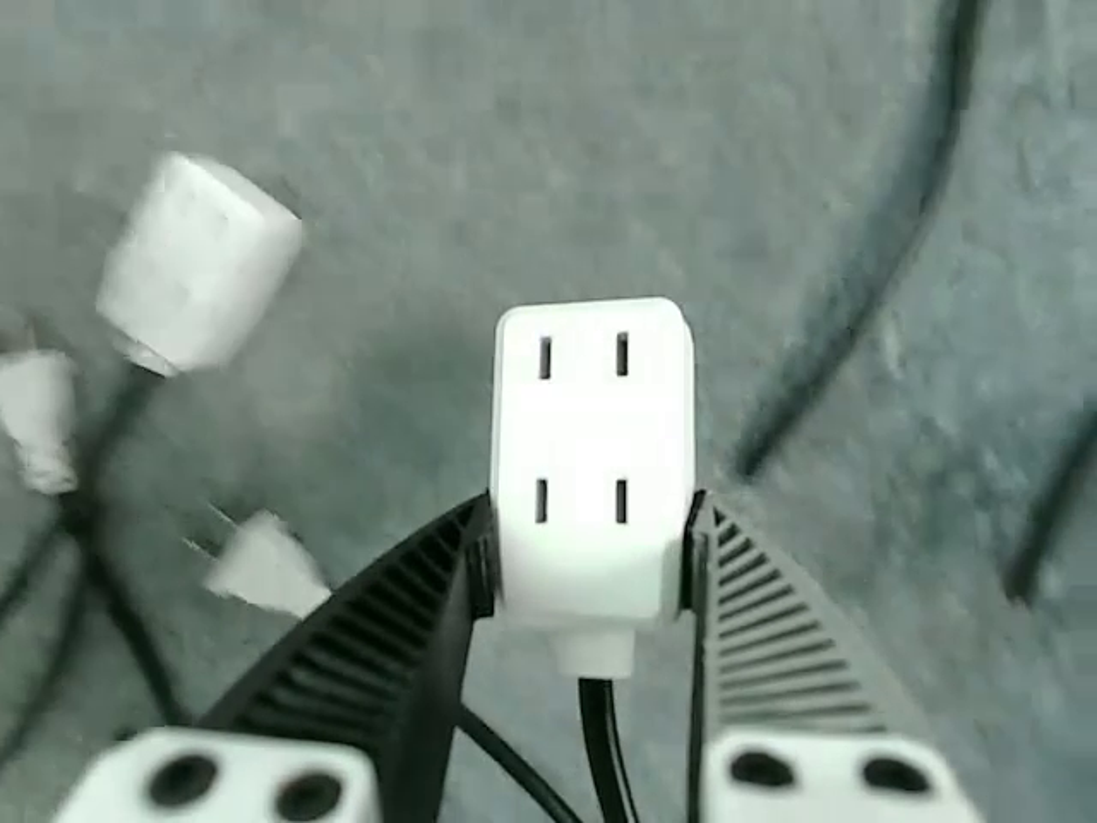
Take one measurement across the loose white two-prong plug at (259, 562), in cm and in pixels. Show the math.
Real size ≈ 2.4 cm
Edges: (247, 603), (274, 516)
Size in pixels = sqrt((274 - 247)^2 + (603 - 516)^2) = 91 px
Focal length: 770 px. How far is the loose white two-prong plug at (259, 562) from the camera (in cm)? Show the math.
Depth = focal length * real size / size in pixels = 770 * 2.4 / 91 = 20.3 cm
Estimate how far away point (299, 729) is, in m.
0.082
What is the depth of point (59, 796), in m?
0.247
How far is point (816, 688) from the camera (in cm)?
8.6
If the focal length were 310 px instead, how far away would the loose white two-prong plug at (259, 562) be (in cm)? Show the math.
Depth = focal length * real size / size in pixels = 310 * 2.4 / 91 = 8.2 cm
